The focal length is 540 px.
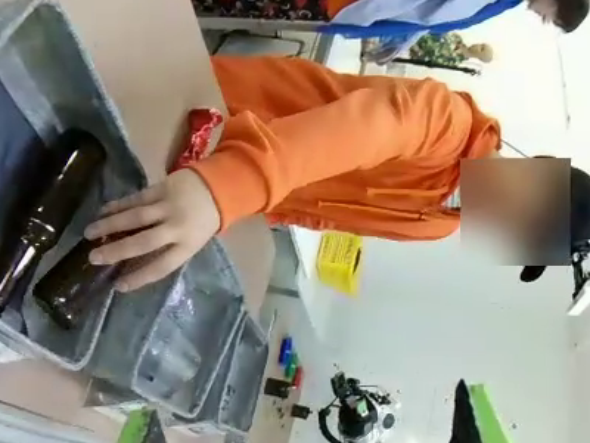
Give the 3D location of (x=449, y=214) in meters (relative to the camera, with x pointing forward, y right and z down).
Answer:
(1.173, 0.347, -0.018)

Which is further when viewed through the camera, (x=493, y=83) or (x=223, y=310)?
(x=493, y=83)

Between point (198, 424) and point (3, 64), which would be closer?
point (3, 64)

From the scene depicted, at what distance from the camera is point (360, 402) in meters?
1.18

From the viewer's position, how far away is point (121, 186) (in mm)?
567

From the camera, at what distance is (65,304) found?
472mm

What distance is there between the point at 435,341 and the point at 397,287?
0.53 m

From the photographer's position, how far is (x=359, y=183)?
115.5 centimetres

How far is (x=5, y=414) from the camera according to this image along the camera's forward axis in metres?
0.65

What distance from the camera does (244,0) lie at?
5.636ft

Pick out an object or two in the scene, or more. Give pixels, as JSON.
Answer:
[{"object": "orange sleeve", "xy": [314, 155]}]

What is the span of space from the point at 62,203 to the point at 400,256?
12.789ft

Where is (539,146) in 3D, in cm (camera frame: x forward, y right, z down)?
(403.3, 198.1, -63.4)

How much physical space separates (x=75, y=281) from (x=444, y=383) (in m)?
3.63

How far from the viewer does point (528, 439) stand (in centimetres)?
335.5

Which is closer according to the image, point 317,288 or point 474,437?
point 474,437

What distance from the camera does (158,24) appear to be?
0.67m

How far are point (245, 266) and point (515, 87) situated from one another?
12.339 feet
